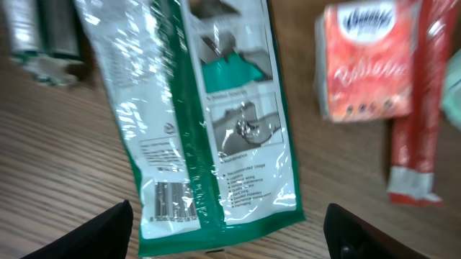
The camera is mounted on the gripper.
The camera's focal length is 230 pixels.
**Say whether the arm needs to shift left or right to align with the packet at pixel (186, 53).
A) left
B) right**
A)

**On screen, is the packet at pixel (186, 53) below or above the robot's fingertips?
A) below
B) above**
B)

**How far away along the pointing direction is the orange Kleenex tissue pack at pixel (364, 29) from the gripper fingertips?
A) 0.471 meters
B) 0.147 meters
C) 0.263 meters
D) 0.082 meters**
D)

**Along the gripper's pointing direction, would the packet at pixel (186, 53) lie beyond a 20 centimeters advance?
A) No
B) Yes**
A)

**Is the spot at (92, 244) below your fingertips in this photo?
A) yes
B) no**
A)

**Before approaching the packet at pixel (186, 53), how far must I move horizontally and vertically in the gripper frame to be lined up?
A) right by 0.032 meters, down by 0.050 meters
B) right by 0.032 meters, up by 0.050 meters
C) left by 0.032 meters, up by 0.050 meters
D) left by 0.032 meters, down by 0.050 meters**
C)

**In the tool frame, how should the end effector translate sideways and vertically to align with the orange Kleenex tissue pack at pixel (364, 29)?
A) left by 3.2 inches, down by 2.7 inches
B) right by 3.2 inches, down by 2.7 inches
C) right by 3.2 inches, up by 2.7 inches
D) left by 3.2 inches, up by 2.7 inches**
C)

